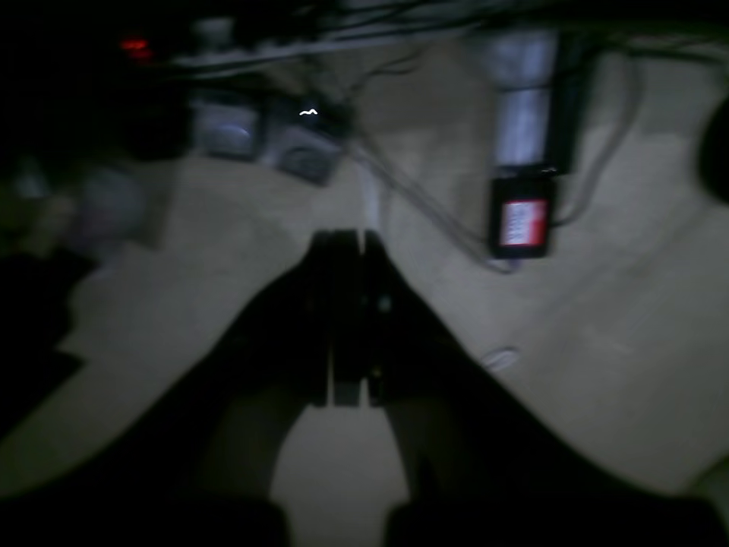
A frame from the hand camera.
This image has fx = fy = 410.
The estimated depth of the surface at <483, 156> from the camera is 68.8 cm.
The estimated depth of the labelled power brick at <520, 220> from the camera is 66.7 cm.
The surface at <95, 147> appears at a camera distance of 65.7 cm.
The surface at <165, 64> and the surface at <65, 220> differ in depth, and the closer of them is the surface at <165, 64>.
